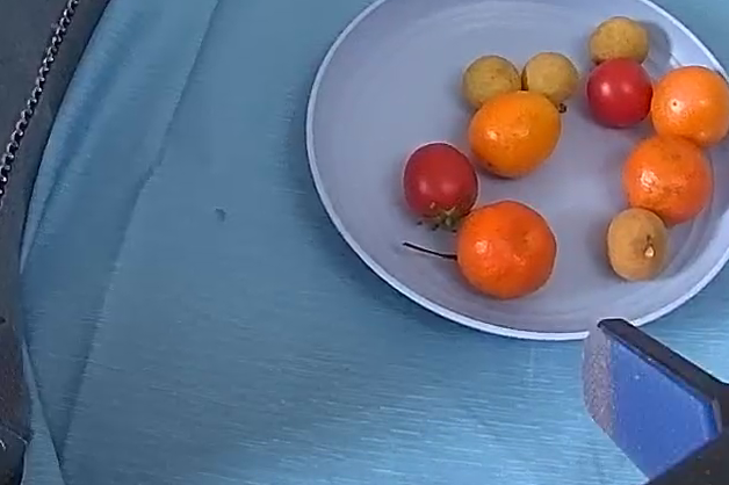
**camera frame: the location of the pale blue plate at (387, 88) relative to the small red tomato at (438, 176), as left/right, up/down, forward/back distances? Roughly is fine.**
2 centimetres to the left, 4 centimetres up, 4 centimetres forward

**Would the small red tomato at (438, 176) be narrow enough for fingers opened to 7.3 centimetres? Yes or no?**
yes

